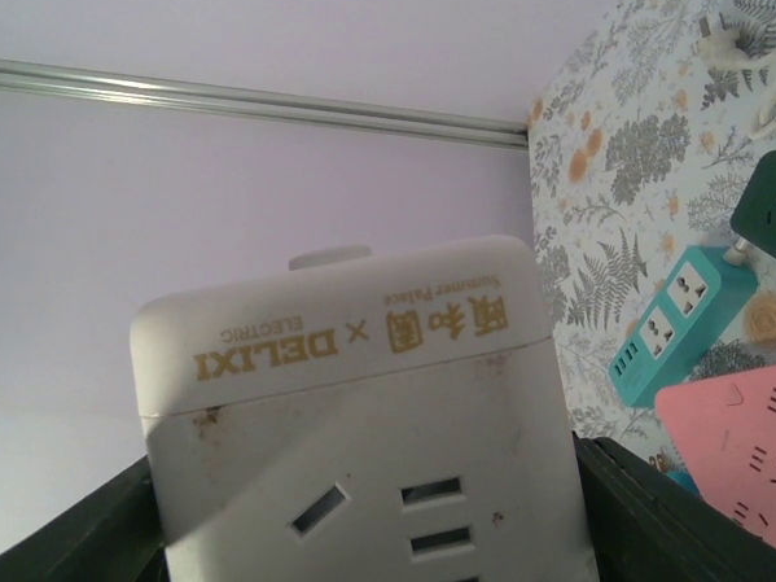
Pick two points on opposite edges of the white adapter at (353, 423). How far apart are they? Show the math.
Real size ≈ 5.6 cm
Edge pixels: (145, 439), (565, 407)
Apparent size = √((565 - 145)² + (439 - 407)²) = 421 px
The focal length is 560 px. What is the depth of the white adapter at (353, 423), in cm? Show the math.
Depth = focal length × real size / apparent size = 560 × 5.6 / 421 = 7.4 cm
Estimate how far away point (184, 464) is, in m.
0.071
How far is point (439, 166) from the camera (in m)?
0.849
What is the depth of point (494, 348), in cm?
7.5
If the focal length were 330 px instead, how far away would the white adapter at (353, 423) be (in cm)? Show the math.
Depth = focal length × real size / apparent size = 330 × 5.6 / 421 = 4.4 cm
